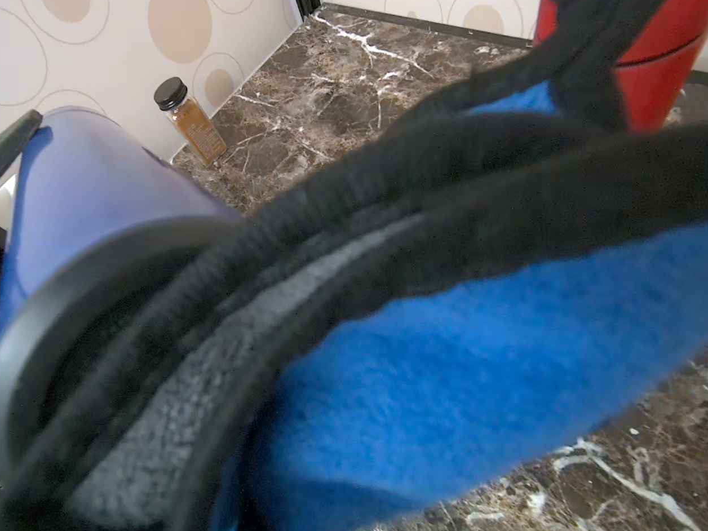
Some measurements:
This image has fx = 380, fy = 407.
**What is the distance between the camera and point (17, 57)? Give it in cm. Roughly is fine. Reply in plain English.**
Point (17, 57) sits 42 cm from the camera.

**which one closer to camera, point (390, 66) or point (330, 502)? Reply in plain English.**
Looking at point (390, 66) and point (330, 502), what sits nearer the lens is point (330, 502).

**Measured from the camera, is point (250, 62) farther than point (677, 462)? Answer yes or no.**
yes

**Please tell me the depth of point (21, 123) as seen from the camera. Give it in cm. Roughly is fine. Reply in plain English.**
The camera sees point (21, 123) at a depth of 15 cm.

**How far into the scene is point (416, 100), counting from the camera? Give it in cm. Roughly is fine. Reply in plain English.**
From the look of it, point (416, 100) is 48 cm from the camera.

